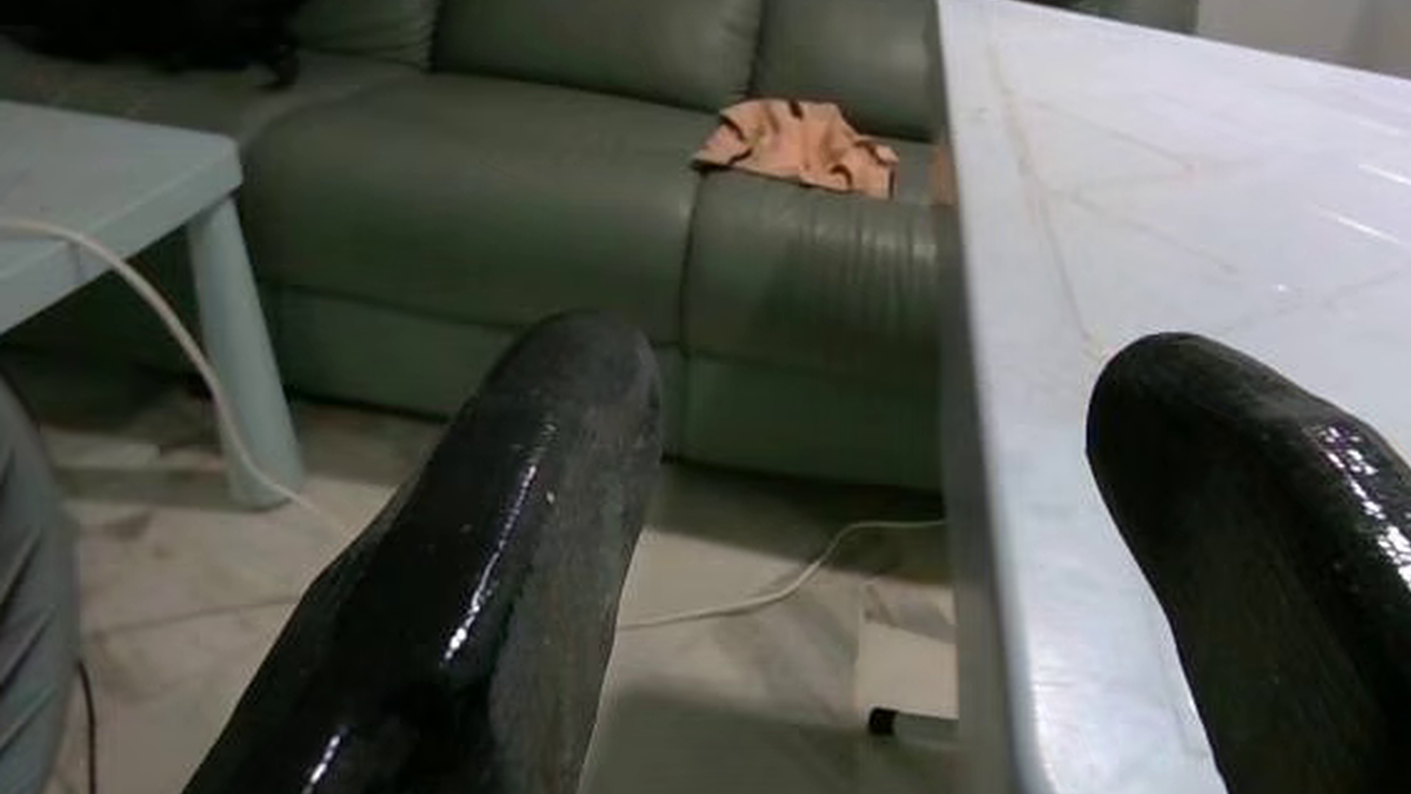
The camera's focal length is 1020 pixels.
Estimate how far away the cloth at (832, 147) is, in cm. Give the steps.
Real span ≈ 23.5 cm
Edges: (716, 128), (898, 158)
Apparent span = √((898 − 716)² + (158 − 128)²) = 184 px
Depth = focal length × real span ÷ apparent span = 1020 × 23.5 ÷ 184 = 130.3 cm
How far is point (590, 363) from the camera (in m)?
0.087
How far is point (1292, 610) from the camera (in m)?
0.069
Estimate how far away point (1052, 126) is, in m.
0.566
